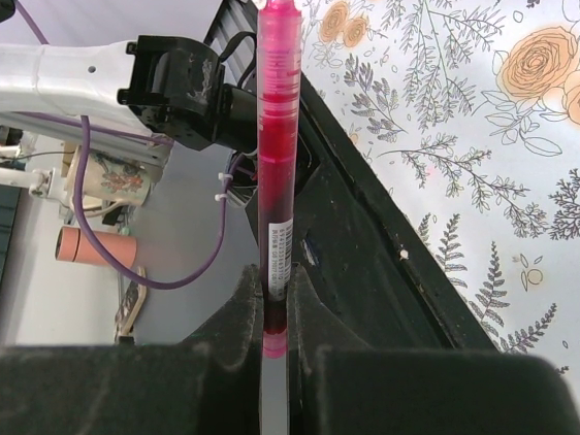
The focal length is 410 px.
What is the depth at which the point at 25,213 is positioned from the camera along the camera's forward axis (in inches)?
92.90

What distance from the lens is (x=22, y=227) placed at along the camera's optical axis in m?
2.305

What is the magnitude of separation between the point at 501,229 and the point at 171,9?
58.5 centimetres

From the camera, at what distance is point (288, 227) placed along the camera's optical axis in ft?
0.373

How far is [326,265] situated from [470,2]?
0.210m

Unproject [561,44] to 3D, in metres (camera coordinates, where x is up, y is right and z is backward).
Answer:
(0.091, 0.143, -0.215)

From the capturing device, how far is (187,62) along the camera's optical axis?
34.8 centimetres

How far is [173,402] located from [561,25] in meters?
0.267

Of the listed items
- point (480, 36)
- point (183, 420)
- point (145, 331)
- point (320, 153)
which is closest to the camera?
point (183, 420)

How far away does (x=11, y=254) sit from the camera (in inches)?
85.84

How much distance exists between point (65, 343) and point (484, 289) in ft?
7.544

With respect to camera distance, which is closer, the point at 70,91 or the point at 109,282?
the point at 70,91

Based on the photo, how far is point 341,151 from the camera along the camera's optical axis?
0.346m

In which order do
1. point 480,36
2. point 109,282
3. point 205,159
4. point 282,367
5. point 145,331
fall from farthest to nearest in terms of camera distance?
point 109,282 > point 145,331 > point 205,159 > point 282,367 > point 480,36

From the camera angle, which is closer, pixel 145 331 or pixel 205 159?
pixel 205 159

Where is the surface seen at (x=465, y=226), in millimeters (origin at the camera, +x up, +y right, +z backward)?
(-5, 103, -238)

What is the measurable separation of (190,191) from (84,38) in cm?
27.9

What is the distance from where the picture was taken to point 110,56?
1.146ft

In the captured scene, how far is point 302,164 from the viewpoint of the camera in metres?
0.377

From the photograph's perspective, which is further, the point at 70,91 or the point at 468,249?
the point at 70,91

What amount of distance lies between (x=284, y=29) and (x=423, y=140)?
8.39 inches

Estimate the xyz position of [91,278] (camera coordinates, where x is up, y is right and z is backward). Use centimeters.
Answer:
(-35.9, -116.1, -233.1)

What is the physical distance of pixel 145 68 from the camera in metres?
0.344
